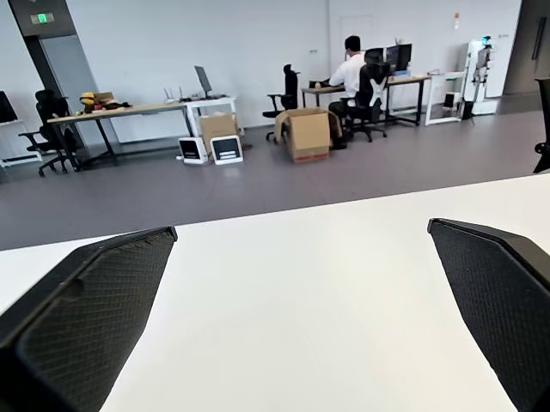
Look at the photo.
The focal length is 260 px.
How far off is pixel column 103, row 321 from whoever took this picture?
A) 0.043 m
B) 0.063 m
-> B)
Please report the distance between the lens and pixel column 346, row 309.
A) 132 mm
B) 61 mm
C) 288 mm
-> C)
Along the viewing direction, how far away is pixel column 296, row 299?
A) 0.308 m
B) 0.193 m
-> A)
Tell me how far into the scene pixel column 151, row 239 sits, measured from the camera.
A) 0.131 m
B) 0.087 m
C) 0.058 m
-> B)
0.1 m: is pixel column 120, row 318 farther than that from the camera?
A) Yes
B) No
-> B)
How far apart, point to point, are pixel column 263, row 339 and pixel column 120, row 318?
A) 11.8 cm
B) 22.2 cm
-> B)
